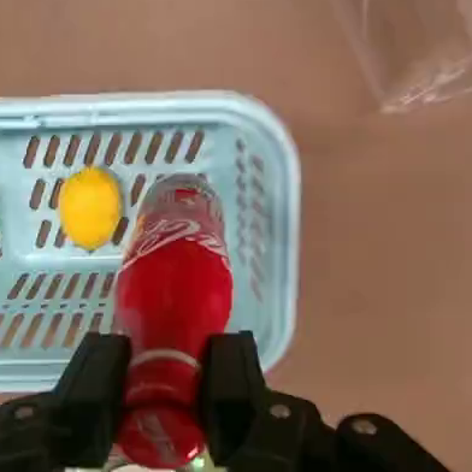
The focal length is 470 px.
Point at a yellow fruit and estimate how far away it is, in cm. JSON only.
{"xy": [89, 206], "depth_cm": 45.9}
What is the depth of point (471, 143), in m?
0.49
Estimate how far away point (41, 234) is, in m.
0.53
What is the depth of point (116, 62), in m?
0.47
